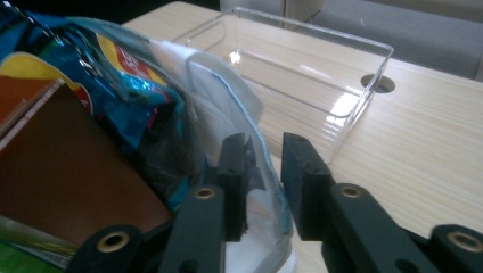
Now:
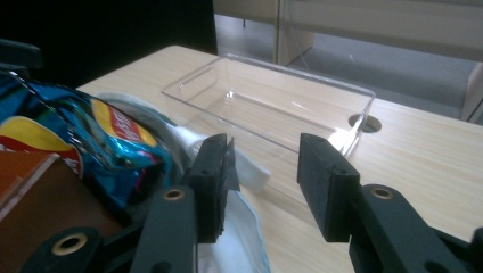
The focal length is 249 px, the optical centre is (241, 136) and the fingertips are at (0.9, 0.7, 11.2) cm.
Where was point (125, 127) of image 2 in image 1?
[133, 65]
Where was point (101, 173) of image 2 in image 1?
[113, 107]
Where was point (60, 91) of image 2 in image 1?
[61, 20]
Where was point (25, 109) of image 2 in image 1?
[25, 45]
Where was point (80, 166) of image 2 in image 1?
[90, 106]
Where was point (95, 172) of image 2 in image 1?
[106, 108]
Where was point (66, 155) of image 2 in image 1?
[75, 93]
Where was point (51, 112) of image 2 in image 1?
[56, 42]
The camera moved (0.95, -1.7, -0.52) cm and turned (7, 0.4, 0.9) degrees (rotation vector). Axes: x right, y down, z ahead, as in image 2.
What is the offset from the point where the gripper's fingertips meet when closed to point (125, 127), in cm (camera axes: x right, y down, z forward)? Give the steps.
Same point in image 1: (133, 65)
Lens distortion: small
Without the rotation = (133, 65) rotated by (-7, -0.4, -0.9) degrees = (133, 98)
Shift in y = 98 − 127 = -29 px
Pixels from centre = 98 − 136 = -38 px
Depth = (focal length × move down − pixels from centre × move ahead) ÷ shift = (249 × (-1.7) − (-38) × (-0.52)) ÷ (-29) = (-423.3 − 19.76) ÷ (-29) = -443.06 ÷ (-29) = 15.3 cm
Right of the camera = (x − centre x) × depth ÷ focal length = (125 − 241) × 15.3 ÷ 249 = -7.1 cm
Down from the camera = (y − centre y) × depth ÷ focal length = (127 − 136) × 15.3 ÷ 249 = -0.6 cm
Offset = (right, down, depth) − fingertips = (-7.1, -0.6, 15.3) − (0.9, 0.7, 11.2) = (-8.0, -1.3, 4.1) cm
Would closing now pinch that exact spot? no
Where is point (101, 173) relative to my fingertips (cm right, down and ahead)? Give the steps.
Same point in image 1: (113, 107)
Lens distortion: small
Without the rotation = (113, 107) rotated by (-7, -0.4, -0.9) degrees = (111, 140)
Shift in y = 140 − 173 = -33 px
Pixels from centre = 140 − 136 = 4 px
Depth = (focal length × move down − pixels from centre × move ahead) ÷ shift = (249 × (-1.7) − 4 × (-0.52)) ÷ (-33) = (-423.3 − (-2.08)) ÷ (-33) = -421.22 ÷ (-33) = 12.8 cm
Right of the camera = (x − centre x) × depth ÷ focal length = (101 − 241) × 12.8 ÷ 249 = -7.2 cm
Down from the camera = (y − centre y) × depth ÷ focal length = (173 − 136) × 12.8 ÷ 249 = 1.9 cm
Offset = (right, down, depth) − fingertips = (-7.2, 1.9, 12.8) − (0.9, 0.7, 11.2) = (-8.1, 1.2, 1.6) cm
Would closing now pinch that exact spot? no
